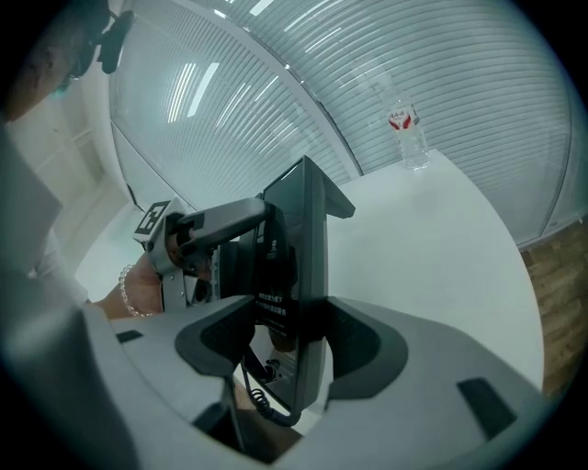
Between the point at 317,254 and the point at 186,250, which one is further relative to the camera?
the point at 186,250

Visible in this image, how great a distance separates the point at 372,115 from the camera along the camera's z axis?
28.6 centimetres

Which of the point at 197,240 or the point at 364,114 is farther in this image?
the point at 364,114

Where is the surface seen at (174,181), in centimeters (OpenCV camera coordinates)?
(-84.9, -36.0, 76.9)

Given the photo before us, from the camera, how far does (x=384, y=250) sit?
0.224 metres

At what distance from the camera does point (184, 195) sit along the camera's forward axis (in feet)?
2.814

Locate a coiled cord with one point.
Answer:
(262,399)

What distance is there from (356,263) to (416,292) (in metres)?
0.114

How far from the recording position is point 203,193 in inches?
30.52

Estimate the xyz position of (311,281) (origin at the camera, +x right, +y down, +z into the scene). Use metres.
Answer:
(0.014, 0.038, 0.102)

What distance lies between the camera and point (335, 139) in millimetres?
346

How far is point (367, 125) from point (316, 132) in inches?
6.15

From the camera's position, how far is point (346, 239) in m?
0.299

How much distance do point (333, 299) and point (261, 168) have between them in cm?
56.7

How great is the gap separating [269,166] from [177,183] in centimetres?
75.7

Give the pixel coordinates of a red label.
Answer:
(407,123)

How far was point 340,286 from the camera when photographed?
24.1cm

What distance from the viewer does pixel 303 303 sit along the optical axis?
9.7cm

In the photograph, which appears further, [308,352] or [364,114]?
[364,114]
